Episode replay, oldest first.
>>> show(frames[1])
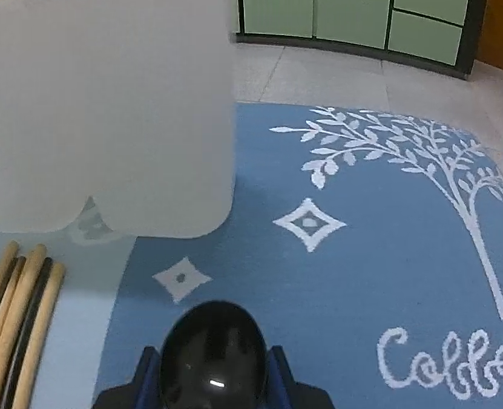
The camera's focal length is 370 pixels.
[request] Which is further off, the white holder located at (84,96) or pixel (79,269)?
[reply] In this photo, of the white holder located at (84,96) and pixel (79,269), the more distant one is pixel (79,269).
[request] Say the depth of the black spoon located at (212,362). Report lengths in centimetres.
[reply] In this image, the depth of the black spoon located at (212,362) is roughly 10.0 centimetres.
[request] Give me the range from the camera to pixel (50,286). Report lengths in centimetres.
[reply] Pixel (50,286) sits 14.2 centimetres from the camera.
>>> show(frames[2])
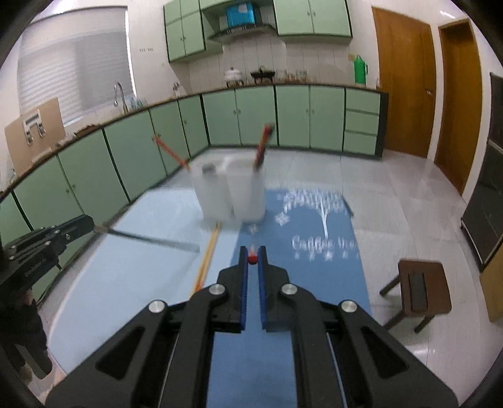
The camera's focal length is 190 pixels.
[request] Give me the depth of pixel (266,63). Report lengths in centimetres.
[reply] The z-distance from the camera to pixel (266,63) is 201.4 centimetres.
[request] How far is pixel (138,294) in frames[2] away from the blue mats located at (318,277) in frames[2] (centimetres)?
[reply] The Euclidean distance from pixel (138,294) in frames[2] to the blue mats located at (318,277) in frames[2] measures 30.9 centimetres.
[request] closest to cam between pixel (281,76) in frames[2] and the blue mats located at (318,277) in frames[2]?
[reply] For pixel (281,76) in frames[2] versus the blue mats located at (318,277) in frames[2], closer to the camera is the blue mats located at (318,277) in frames[2].
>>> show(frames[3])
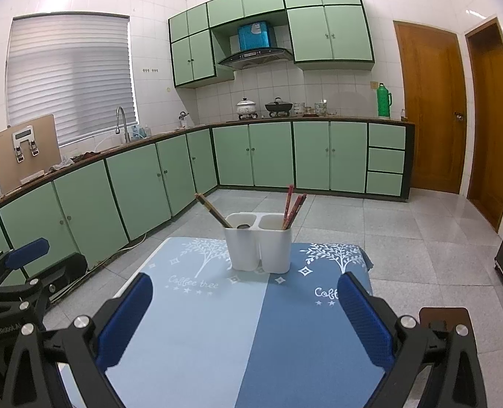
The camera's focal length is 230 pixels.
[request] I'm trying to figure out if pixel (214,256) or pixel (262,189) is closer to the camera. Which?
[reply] Of the two, pixel (214,256) and pixel (262,189), the one nearest the camera is pixel (214,256).
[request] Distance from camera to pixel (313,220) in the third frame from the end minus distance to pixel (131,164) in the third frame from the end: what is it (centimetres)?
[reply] Relative to pixel (131,164) in the third frame from the end, pixel (313,220) in the third frame from the end is further back by 3.9 centimetres.
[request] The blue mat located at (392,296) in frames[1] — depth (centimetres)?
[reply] Seen from the camera, the blue mat located at (392,296) in frames[1] lies at a depth of 14.4 centimetres.
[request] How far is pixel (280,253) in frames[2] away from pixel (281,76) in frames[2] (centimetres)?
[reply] The distance of pixel (280,253) in frames[2] from pixel (281,76) in frames[2] is about 208.9 centimetres.
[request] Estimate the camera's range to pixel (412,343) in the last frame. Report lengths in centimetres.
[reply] The range from the camera to pixel (412,343) in the last frame is 5.4 centimetres.
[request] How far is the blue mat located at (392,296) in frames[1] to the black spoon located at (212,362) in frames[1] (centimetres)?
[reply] Taking depth into account, the blue mat located at (392,296) in frames[1] and the black spoon located at (212,362) in frames[1] are 8.4 centimetres apart.
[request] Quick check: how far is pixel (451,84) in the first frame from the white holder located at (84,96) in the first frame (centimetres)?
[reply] In the real scene, pixel (451,84) in the first frame and the white holder located at (84,96) in the first frame are separated by 189.7 centimetres, point to point.
